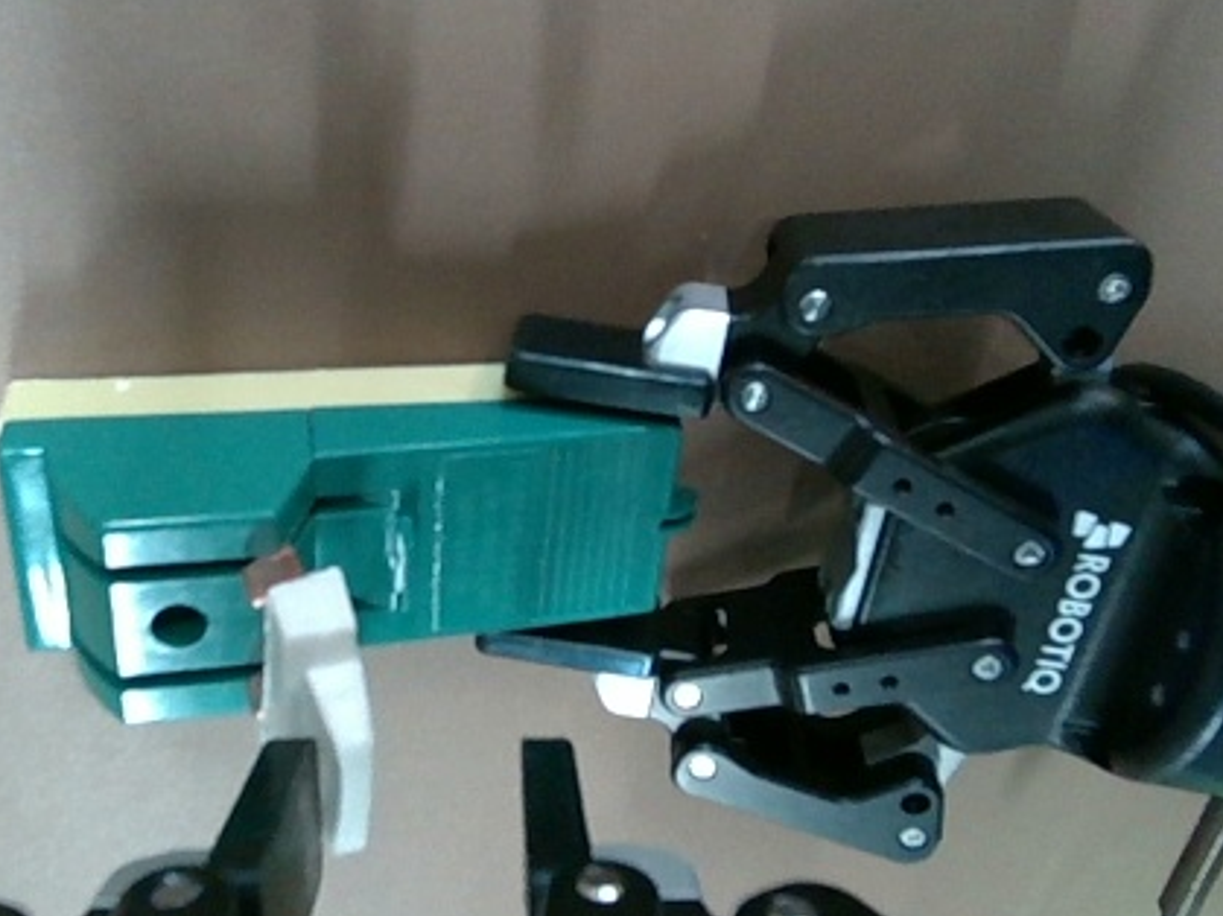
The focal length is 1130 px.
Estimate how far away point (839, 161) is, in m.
0.214
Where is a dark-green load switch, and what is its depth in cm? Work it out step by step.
Pixel: (474, 506)
Edges: (16, 555), (676, 528)
Span in the image = sqrt((676 - 16)**2 + (555 - 528)**2) = 661 px
Physical span ~ 11.8 cm
Distance from the camera = focal length * physical span / span in the image = 1130 * 11.8 / 661 = 20.2 cm
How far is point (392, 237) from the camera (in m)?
0.202
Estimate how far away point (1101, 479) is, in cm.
19.3
